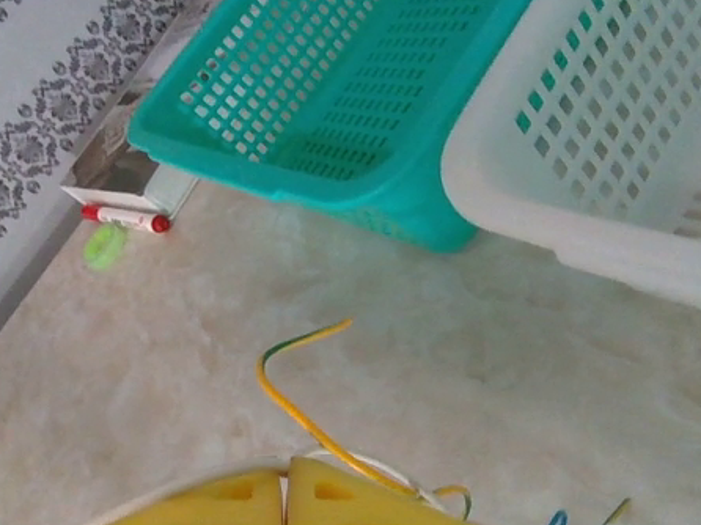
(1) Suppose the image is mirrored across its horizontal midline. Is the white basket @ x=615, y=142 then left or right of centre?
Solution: Right.
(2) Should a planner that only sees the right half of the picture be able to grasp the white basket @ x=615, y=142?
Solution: Yes.
